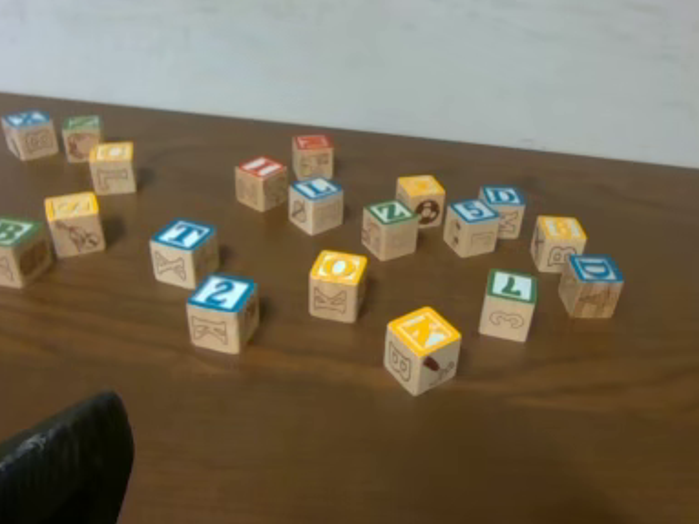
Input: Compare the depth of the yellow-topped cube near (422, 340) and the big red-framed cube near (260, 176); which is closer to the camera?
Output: The yellow-topped cube.
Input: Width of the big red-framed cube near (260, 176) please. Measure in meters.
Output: Around 0.039 m.
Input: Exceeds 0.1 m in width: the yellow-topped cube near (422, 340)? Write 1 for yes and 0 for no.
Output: 0
